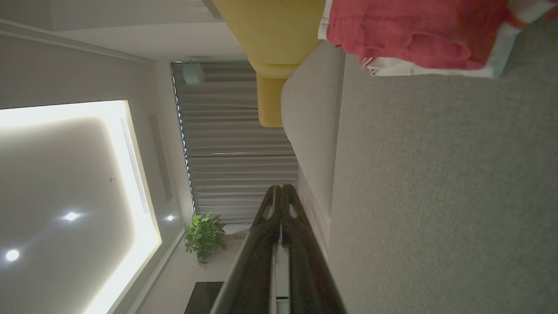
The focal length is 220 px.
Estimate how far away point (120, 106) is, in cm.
253.3
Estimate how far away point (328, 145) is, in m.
0.611
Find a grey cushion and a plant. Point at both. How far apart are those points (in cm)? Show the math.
Grey cushion: pixel (316, 142), depth ≈ 66.6 cm
Plant: pixel (204, 231), depth ≈ 346.5 cm
Gap in the image plane ≈ 167.4 cm
Depth gap = 346.5 − 66.6 = 279.9 cm
Distance = √(gap in the image plane² + depth gap²) = √(167.4² + 279.9²) = 326.1 cm
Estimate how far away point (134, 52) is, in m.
2.512
